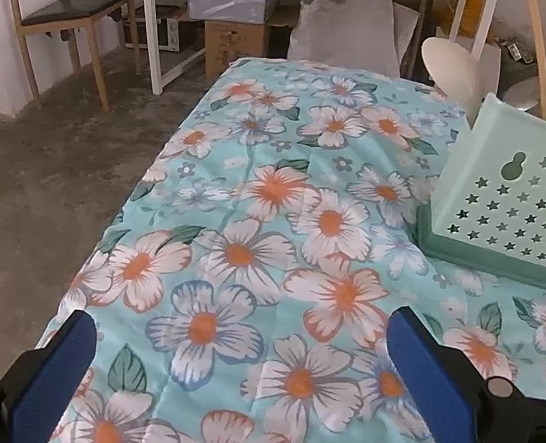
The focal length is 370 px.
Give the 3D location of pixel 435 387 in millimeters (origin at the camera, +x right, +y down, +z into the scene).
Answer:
(42, 43, 81)

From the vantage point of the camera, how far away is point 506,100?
22.9 centimetres

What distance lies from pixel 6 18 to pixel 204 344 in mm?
1557

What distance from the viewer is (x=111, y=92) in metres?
1.38

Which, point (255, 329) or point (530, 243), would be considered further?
point (530, 243)

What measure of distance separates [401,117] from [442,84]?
6.30 inches

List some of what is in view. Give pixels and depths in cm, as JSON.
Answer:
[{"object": "floral tabletop", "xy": [241, 251], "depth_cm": 24.3}, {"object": "holder", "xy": [539, 203], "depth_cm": 21.7}]

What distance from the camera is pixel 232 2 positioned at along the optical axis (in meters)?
1.15

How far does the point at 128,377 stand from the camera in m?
0.19

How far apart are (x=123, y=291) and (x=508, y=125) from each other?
26.6 cm

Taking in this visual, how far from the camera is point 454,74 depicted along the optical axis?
225 mm

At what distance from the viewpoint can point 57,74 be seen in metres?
1.40

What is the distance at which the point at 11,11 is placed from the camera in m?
0.99

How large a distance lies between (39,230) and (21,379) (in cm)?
97.6

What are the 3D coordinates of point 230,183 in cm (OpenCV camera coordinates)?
(-3.5, -3.1, 30.0)

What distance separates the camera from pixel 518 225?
0.780ft

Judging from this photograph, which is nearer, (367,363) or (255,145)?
(367,363)

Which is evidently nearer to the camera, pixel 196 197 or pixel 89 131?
pixel 196 197
